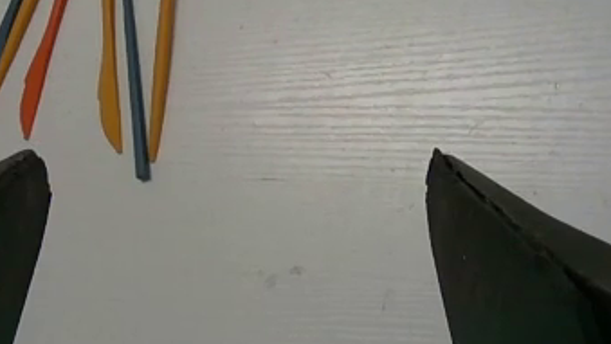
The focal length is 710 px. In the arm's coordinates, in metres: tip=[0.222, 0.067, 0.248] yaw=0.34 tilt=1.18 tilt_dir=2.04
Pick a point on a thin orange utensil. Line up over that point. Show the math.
Thin orange utensil: at (35, 81)
Where the gripper would land: (397, 241)
Error right in the image ≈ -0.228 m
Error up in the image ≈ 0.105 m
Image right, in the arm's axes = (cos(yaw), sin(yaw)) = (cos(0.34), sin(0.34)) = (0.943, 0.333)
Image up, in the arm's axes = (-sin(yaw), cos(yaw)) = (-0.333, 0.943)
Move = error right · image right + error up · image up = -0.228 · (0.943, 0.333) + 0.105 · (-0.333, 0.943) = (-0.250, 0.023) m
Goal = tip + move = (0.222, 0.067) + (-0.250, 0.023) = (-0.028, 0.090) m
Distance to move = √((-0.250)² + 0.023²) = 0.251 m
Lined up already (within 0.02 m)? 0.251 ≥ 0.02, so no
